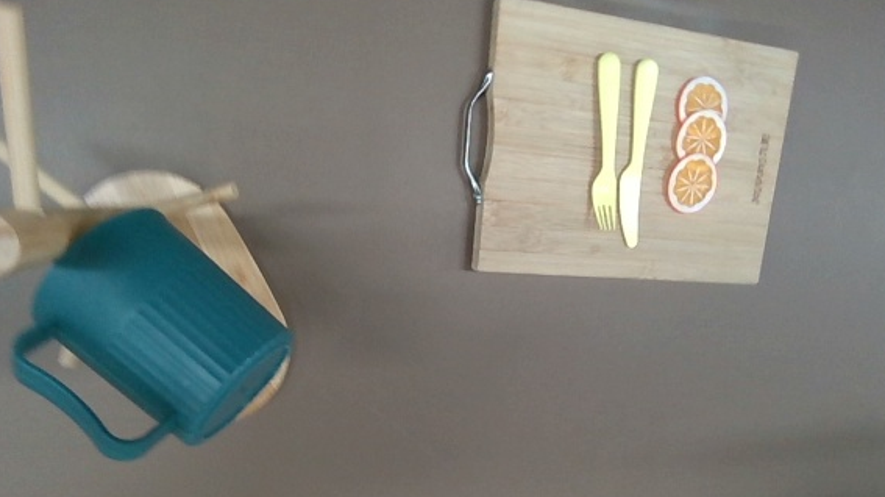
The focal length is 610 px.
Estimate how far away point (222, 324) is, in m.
0.282
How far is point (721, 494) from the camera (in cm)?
72.4
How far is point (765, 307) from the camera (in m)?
0.685
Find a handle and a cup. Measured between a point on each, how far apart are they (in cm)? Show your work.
Handle: pixel (116, 447), depth ~ 27.8 cm
Cup: pixel (133, 296), depth ~ 27.2 cm
Gap in the image plane ~ 7.0 cm
Depth gap = 27.8 - 27.2 = 0.6 cm
Total distance = sqrt(gap in the image plane**2 + depth gap**2) = sqrt(7.0**2 + 0.6**2) = 7.0 cm
